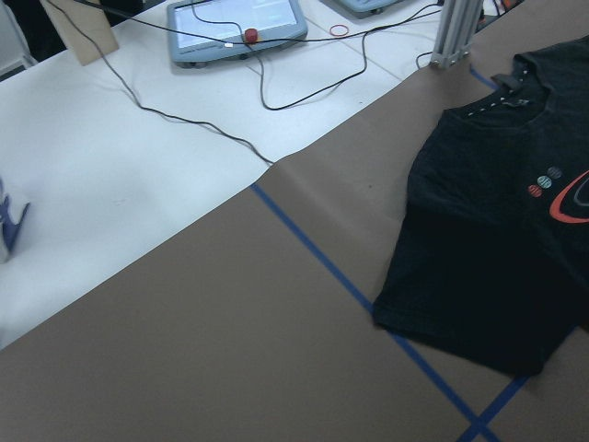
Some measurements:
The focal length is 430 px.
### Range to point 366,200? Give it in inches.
22.8

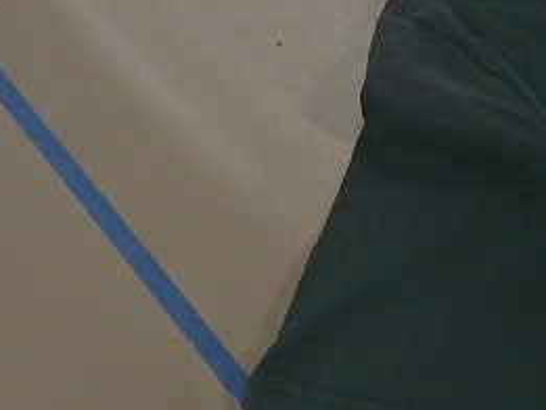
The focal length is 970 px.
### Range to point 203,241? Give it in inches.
17.5

